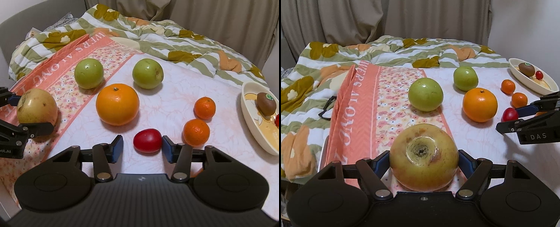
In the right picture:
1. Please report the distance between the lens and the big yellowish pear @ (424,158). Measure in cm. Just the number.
11.0
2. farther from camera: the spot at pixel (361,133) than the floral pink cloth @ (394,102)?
No
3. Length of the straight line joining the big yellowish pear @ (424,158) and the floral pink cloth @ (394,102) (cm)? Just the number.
15.8
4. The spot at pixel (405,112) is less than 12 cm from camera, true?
No
